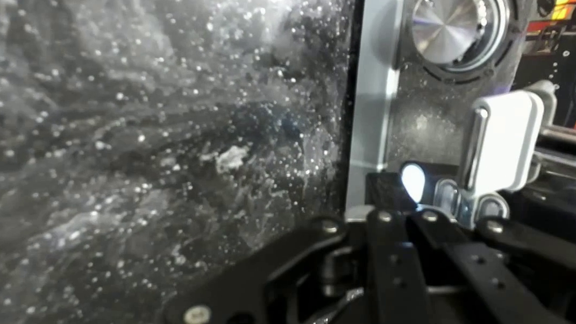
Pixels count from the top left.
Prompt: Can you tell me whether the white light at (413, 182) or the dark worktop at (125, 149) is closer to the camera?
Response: dark worktop

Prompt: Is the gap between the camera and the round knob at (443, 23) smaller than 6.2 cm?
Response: Nope.

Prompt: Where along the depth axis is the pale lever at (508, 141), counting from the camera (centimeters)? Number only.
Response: 11.2

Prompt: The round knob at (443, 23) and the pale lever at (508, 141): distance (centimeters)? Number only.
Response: 4.3

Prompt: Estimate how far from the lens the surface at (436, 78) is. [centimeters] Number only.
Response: 14.1

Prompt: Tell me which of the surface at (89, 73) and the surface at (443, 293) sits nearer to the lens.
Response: surface at (443, 293)

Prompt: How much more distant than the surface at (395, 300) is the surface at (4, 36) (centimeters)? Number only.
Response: 2.7

